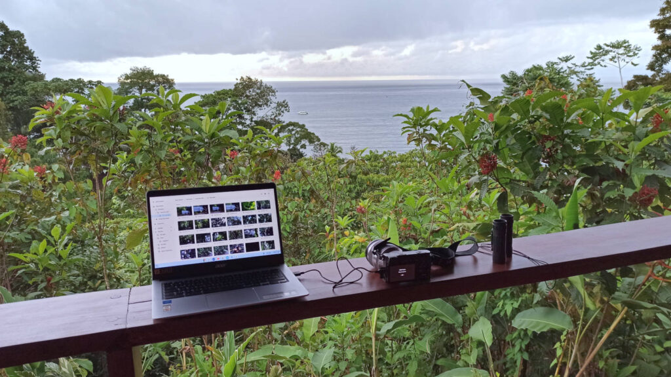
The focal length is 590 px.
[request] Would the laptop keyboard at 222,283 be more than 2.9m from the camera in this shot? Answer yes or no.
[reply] No
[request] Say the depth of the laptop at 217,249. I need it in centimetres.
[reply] Its depth is about 140.9cm.
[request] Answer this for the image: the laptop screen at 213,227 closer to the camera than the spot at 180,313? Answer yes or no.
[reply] No
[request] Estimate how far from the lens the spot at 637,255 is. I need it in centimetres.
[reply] It's roughly 150.3cm from the lens.
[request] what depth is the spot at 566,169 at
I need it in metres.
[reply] I'd say 1.888m.
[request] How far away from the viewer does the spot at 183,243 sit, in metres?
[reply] Its depth is about 1.386m.
